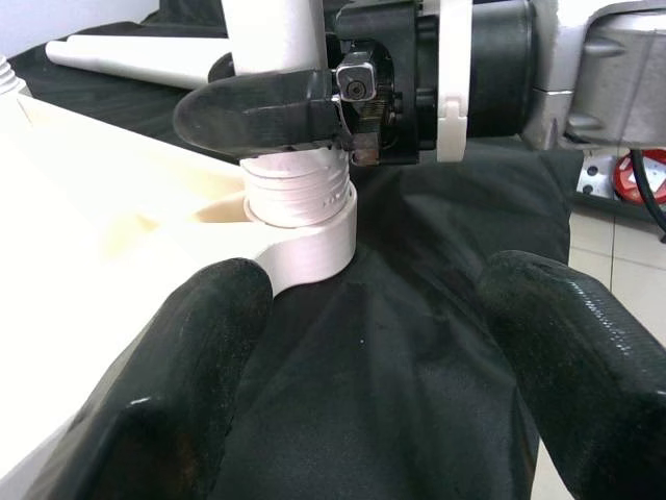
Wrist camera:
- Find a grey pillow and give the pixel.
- grey pillow not visible
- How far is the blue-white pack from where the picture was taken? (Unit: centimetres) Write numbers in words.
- no blue-white pack in this image
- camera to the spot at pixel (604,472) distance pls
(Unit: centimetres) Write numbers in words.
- six centimetres
